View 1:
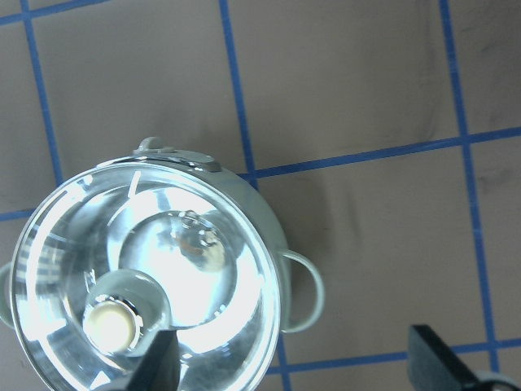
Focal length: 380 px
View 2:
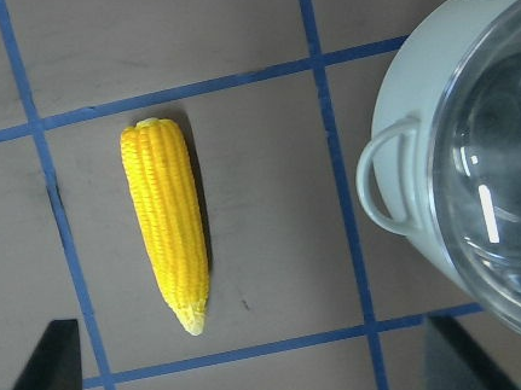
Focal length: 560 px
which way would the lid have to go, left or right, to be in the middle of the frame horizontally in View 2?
left

